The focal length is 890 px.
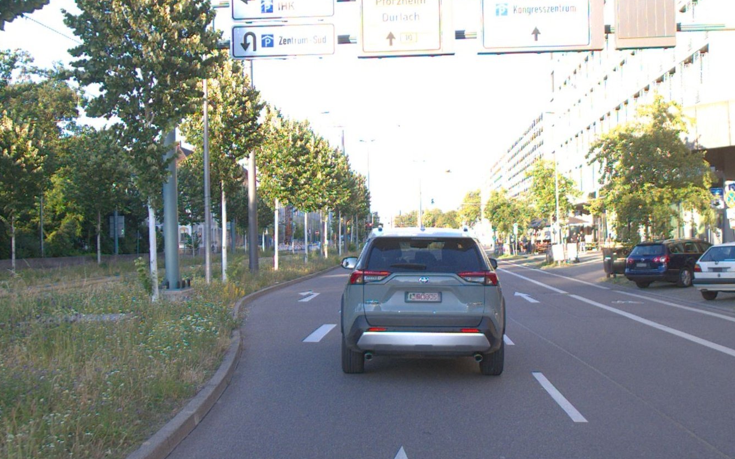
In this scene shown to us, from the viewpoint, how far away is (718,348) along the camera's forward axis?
13.2 metres

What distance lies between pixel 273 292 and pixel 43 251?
147 ft

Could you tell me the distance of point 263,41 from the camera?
20182 mm

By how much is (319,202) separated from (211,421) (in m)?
39.5

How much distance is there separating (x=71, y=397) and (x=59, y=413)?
1659mm

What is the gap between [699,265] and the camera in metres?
22.9

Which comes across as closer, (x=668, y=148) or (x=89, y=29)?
(x=89, y=29)

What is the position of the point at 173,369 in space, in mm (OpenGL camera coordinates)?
(-1845, -1265, -8482)

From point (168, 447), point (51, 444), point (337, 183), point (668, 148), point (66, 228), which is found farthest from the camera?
point (66, 228)

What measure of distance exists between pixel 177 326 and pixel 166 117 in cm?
641

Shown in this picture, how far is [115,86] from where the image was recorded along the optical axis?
663 inches

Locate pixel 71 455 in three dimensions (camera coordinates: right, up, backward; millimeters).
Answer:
(-1838, -1342, -5549)

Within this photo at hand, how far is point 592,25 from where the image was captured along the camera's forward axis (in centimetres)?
1993

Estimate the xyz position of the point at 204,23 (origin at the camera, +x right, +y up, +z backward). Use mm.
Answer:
(-3248, 3917, -17809)

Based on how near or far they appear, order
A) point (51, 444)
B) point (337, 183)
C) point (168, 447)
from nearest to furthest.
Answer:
point (51, 444) < point (168, 447) < point (337, 183)

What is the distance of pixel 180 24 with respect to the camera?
1705 cm

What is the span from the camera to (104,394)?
7443 millimetres

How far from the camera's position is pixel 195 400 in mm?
8070

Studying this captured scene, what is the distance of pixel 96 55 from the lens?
16.9 metres

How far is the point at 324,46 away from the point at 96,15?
542 centimetres

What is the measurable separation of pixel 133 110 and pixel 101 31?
1.49 m

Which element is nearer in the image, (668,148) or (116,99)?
(116,99)

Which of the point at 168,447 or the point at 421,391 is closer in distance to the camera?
the point at 168,447
